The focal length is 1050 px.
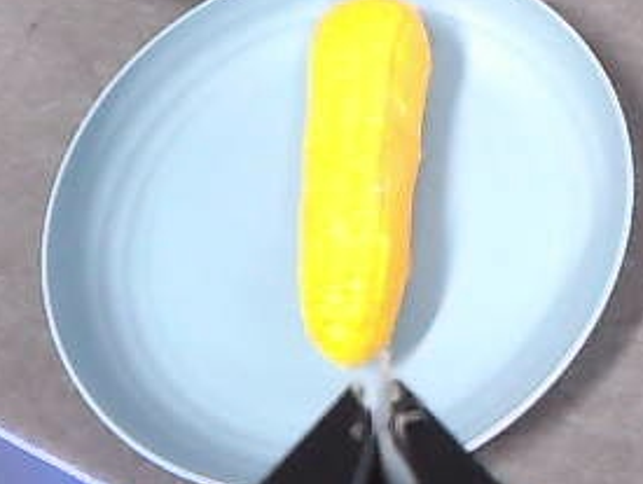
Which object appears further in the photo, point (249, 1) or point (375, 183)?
point (249, 1)

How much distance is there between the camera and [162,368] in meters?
0.362

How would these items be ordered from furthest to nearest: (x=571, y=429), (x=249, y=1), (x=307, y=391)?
(x=249, y=1)
(x=307, y=391)
(x=571, y=429)

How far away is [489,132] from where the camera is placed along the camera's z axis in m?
0.366

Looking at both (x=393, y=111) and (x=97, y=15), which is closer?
(x=393, y=111)

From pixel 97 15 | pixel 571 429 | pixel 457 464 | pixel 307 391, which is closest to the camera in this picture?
pixel 457 464

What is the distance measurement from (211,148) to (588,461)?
0.179 metres

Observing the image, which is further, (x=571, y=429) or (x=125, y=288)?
(x=125, y=288)

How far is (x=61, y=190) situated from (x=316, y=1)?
0.389 feet

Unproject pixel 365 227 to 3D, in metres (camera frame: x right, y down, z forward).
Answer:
(0.014, -0.004, 0.331)

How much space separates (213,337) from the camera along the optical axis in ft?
1.191

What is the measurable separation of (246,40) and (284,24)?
16mm

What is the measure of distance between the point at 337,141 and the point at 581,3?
114 millimetres

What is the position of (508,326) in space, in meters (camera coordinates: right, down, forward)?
(0.060, 0.027, 0.335)

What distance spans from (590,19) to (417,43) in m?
0.070

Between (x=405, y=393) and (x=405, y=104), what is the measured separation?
0.769 ft

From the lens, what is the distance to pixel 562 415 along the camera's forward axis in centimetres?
32.3

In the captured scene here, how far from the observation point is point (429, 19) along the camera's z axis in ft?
1.271

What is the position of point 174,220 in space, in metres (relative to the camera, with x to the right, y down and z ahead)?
(-0.054, -0.008, 0.389)

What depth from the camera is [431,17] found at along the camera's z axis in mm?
387

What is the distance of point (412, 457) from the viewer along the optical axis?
0.107 m

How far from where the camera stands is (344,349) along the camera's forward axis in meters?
0.328

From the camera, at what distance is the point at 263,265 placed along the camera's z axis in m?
0.370
